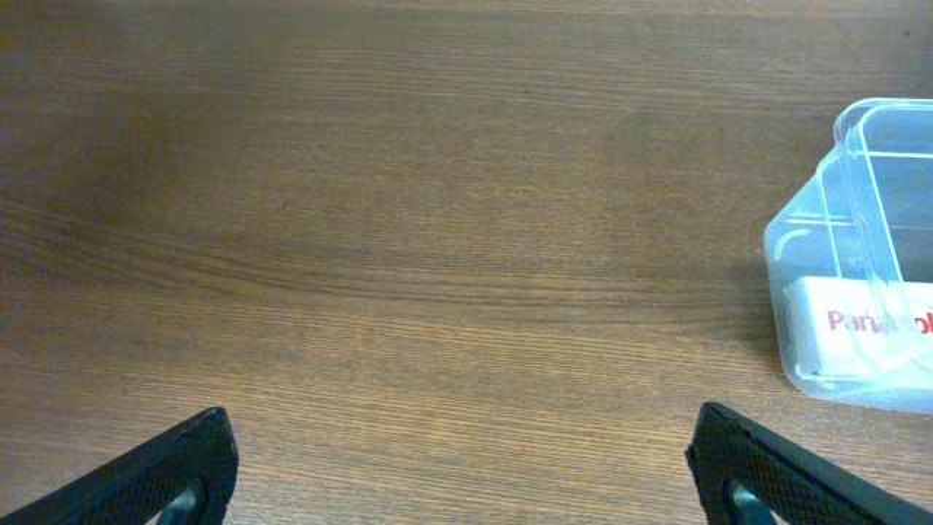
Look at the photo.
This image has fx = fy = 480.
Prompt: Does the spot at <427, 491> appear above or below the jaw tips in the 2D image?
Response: below

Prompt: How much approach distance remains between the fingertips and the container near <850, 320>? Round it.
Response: ~14 cm

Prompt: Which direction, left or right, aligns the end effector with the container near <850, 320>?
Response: right

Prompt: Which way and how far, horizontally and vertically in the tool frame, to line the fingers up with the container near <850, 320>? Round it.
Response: right 20 cm and down 6 cm

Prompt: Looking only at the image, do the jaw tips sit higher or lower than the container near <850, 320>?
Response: lower

